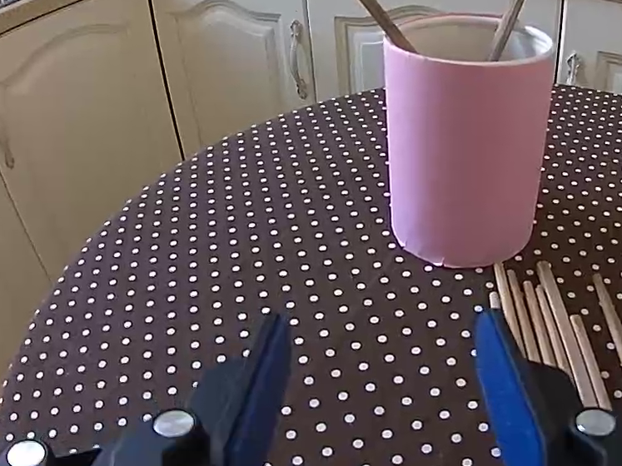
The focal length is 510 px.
Operator: Moving sideways, through which edge could the pink cup leave the frame only after the longer trip: left or right?
Robot: Left
Operator: Moving the pink cup the least distance sideways to touch a side border, which border, right or left, would it touch?
Robot: Right
